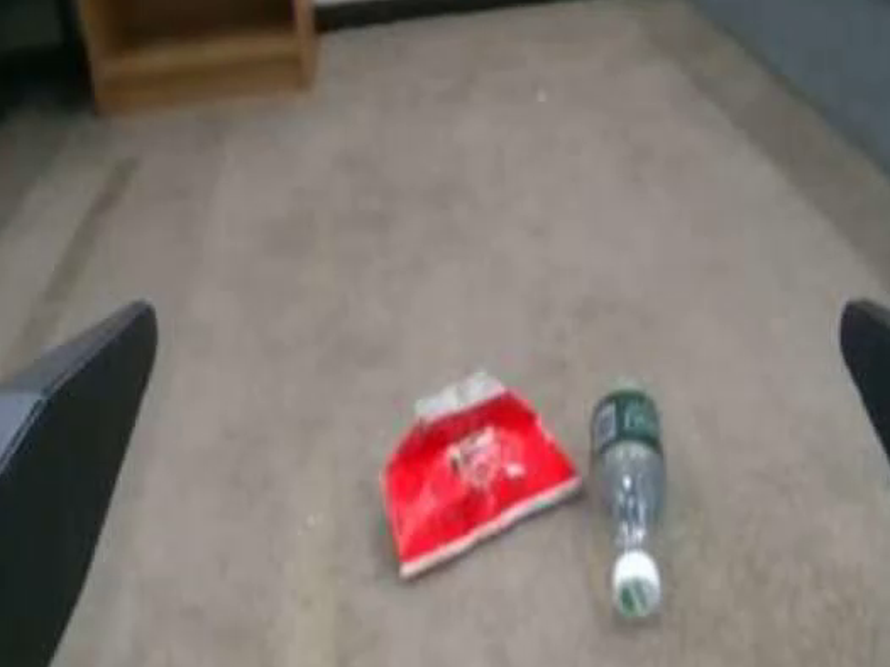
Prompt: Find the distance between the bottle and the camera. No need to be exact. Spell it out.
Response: Sixty-five centimetres.

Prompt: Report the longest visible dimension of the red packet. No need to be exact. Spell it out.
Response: Fourteen centimetres.

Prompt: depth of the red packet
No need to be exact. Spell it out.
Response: Sixty-seven centimetres.

